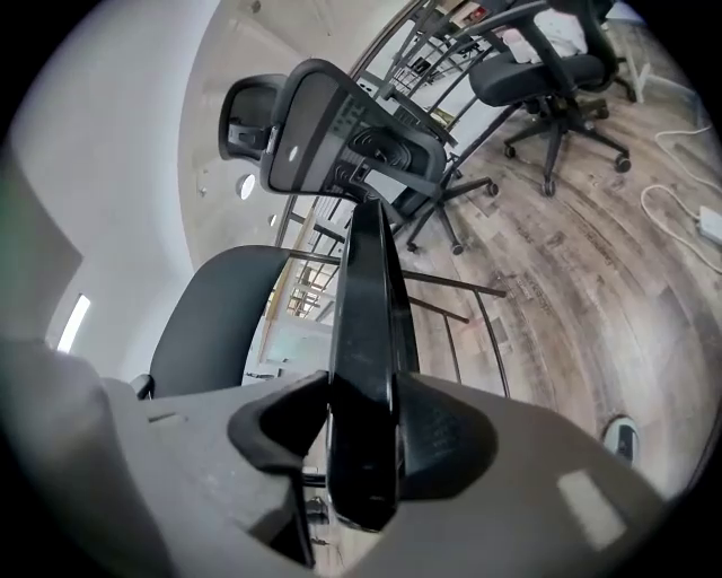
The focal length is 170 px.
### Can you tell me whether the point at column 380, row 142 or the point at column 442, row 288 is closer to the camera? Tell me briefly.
Pretty sure it's the point at column 380, row 142.

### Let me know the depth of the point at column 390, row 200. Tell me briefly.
Depth: 67.2cm.

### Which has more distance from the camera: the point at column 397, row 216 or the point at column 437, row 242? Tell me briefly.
The point at column 437, row 242, I'd say.

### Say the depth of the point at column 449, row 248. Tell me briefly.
It's 91.1cm away.

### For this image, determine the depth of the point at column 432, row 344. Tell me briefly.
Estimated at 80.7cm.

